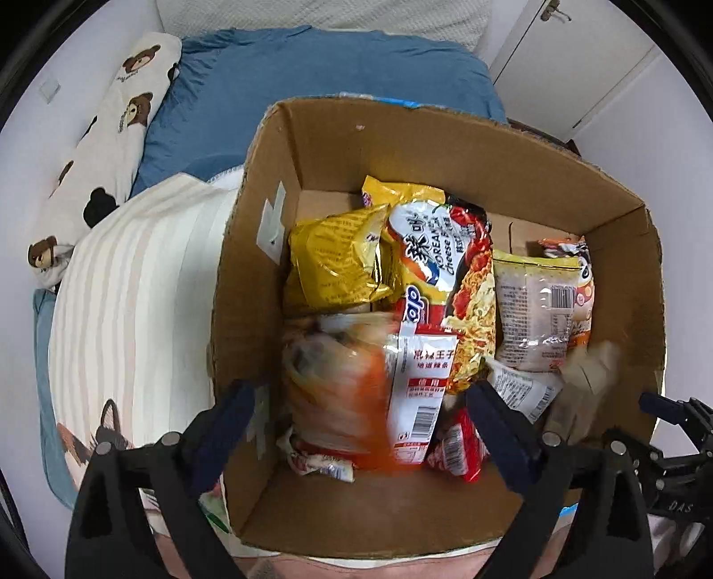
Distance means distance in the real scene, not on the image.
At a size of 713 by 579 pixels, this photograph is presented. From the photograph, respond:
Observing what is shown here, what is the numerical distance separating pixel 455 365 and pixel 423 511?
3.84 inches

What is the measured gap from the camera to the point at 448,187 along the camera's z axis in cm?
18.4

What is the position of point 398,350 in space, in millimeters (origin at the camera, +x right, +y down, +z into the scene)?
(25, 26, 153)

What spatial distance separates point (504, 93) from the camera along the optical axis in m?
1.009

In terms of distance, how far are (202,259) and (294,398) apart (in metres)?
0.123

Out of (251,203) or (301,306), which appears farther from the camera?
(301,306)

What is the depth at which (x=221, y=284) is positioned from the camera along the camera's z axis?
105 mm

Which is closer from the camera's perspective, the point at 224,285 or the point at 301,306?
the point at 224,285

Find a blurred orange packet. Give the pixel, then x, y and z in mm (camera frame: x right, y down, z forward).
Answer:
(338, 379), at (-10, 43, 156)

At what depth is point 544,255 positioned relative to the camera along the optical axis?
19.0 centimetres

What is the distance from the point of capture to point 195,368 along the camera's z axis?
174 mm

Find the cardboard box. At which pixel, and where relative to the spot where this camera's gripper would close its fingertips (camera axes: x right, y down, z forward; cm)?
(445,142), offset (5.6, -13.5, 1.0)

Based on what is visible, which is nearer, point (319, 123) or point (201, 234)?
point (319, 123)

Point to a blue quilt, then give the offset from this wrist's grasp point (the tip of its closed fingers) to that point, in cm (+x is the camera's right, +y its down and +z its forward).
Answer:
(311,75), offset (-13.4, -74.2, 48.4)

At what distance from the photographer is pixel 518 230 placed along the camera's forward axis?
8.10 inches

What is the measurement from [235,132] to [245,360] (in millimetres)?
701

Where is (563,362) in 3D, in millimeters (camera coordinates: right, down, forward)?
(163, 45, 165)

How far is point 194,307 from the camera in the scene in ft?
0.583

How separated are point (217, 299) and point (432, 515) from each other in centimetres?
16.2

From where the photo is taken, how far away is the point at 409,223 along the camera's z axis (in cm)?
17.5

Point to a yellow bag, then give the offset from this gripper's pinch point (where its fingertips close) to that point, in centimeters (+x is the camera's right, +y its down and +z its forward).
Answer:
(334, 254), offset (-1.2, -6.6, 3.7)

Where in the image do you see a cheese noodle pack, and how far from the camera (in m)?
(450, 267), 0.171 m
